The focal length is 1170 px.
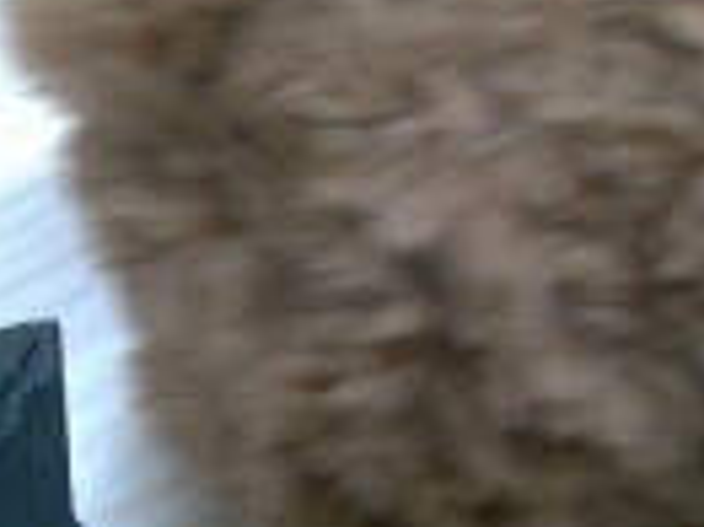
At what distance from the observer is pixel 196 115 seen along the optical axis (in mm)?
107

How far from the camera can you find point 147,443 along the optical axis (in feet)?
0.59

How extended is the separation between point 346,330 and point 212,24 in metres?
0.03

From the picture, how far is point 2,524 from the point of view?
0.08m

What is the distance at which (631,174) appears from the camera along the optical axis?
96 millimetres

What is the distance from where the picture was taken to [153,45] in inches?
4.07

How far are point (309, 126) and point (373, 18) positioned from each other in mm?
10

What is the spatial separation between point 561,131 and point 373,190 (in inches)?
0.64

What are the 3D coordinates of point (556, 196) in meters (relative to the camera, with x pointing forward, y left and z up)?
(0.094, -0.016, 0.005)

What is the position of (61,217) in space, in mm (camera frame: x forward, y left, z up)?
(210, 53, 8)

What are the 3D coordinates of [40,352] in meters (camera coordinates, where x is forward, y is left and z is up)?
(0.098, 0.027, -0.008)

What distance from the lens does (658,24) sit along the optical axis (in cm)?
10.8

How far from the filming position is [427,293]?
97mm

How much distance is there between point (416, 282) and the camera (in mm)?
97

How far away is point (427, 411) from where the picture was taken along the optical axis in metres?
0.10

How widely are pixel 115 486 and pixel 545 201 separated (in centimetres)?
10.2

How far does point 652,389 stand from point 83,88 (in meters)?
0.06
